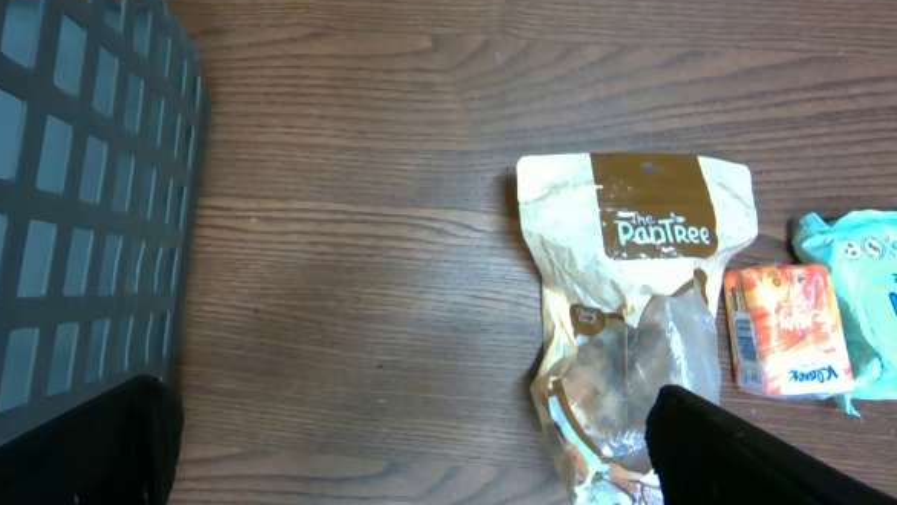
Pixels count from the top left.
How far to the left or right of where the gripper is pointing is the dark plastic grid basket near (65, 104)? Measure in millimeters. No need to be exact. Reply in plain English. Approximately 122 millimetres left.
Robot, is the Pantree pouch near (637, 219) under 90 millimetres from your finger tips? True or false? false
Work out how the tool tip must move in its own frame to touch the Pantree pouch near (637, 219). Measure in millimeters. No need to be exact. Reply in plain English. In the end effector's own frame, reaching the Pantree pouch near (637, 219) takes a move of 130 millimetres right, 46 millimetres down and 185 millimetres forward.
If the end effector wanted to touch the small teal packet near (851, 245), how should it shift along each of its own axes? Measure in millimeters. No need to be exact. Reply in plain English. It's 269 millimetres right, 67 millimetres down and 195 millimetres forward.
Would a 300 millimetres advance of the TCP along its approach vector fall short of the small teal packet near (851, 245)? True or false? false
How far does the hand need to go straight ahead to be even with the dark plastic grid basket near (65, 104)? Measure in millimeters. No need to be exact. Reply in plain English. 107 millimetres ahead.
